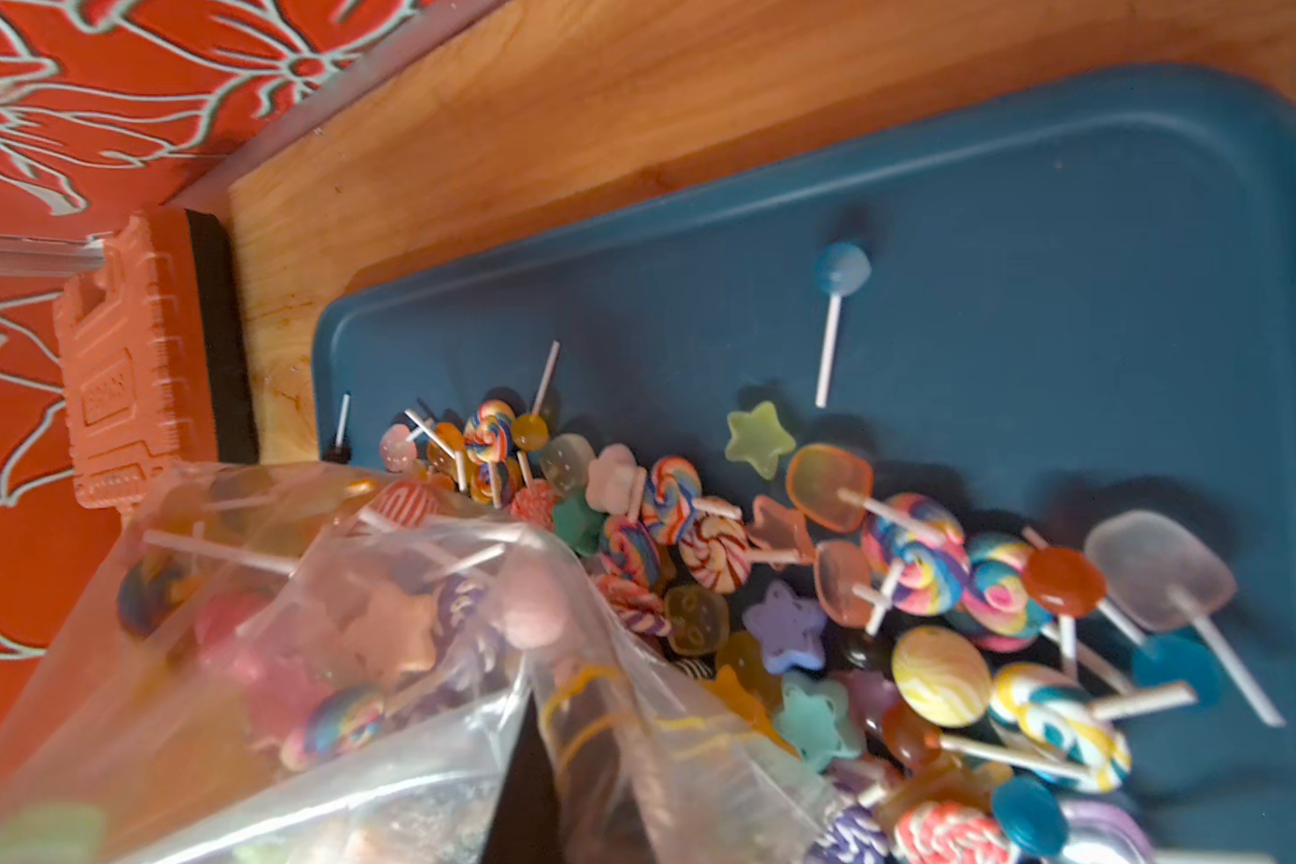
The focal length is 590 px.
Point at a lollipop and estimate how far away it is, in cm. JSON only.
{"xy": [998, 616], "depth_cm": 14.7}
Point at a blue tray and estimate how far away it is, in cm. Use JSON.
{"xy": [1104, 348], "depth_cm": 13.7}
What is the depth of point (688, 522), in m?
0.193
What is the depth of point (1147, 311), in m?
0.133
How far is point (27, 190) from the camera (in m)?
0.512
